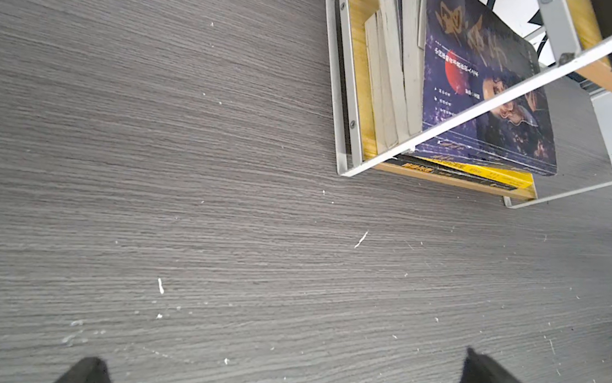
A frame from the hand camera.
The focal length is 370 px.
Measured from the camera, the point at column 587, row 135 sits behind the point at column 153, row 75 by 463mm.
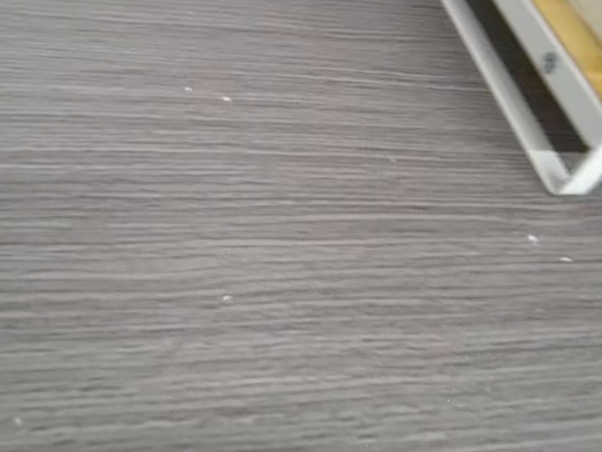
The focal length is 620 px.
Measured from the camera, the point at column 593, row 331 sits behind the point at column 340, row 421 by 49mm.
